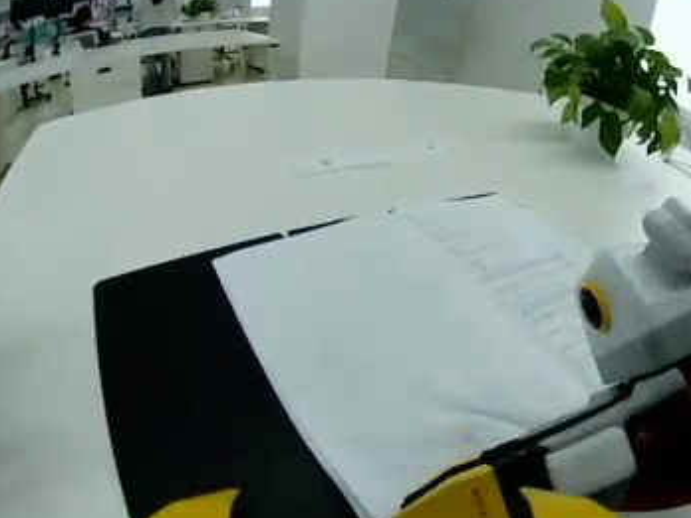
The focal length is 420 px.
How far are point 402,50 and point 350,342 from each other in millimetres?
3721

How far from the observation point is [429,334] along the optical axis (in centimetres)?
29.7

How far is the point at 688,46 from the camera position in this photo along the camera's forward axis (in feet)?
5.16

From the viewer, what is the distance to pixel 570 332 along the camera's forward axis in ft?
0.99

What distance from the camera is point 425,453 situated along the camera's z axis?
217 millimetres

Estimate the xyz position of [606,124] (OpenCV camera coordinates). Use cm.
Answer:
(54.7, -30.7, 74.0)

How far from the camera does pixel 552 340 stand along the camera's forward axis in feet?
0.97

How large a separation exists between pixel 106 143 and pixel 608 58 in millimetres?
1036

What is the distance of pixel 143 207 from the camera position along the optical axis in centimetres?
43.8

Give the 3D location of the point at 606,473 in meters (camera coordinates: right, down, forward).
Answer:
(0.096, 0.078, 0.118)

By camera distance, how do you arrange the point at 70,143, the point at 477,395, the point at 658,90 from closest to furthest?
the point at 477,395, the point at 70,143, the point at 658,90

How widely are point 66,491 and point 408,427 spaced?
0.21m

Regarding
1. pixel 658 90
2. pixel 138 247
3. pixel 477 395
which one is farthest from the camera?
pixel 658 90

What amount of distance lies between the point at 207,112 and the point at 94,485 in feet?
2.40

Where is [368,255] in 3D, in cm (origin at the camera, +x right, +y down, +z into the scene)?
(2.0, -0.4, 37.6)

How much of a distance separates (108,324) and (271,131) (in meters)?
0.46

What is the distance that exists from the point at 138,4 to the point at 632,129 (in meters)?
4.41

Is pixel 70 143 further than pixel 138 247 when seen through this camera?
Yes

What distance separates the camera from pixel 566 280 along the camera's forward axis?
0.36 metres

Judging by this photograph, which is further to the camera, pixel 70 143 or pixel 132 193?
pixel 70 143

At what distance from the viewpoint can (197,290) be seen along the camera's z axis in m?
0.33

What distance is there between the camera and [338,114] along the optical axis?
2.568 feet

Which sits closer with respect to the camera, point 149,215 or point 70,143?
point 149,215
